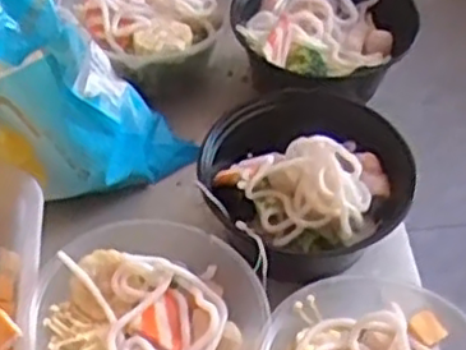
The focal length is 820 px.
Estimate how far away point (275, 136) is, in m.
0.632
